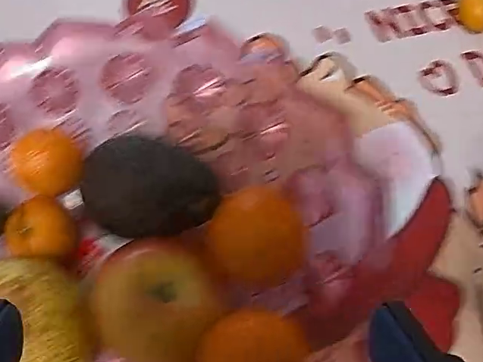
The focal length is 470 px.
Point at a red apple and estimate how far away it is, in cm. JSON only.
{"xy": [156, 300], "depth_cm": 19.5}
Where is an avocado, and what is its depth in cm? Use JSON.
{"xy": [144, 187], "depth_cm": 21.3}
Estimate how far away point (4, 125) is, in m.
0.263
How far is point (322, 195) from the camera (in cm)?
21.3
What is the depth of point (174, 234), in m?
0.214
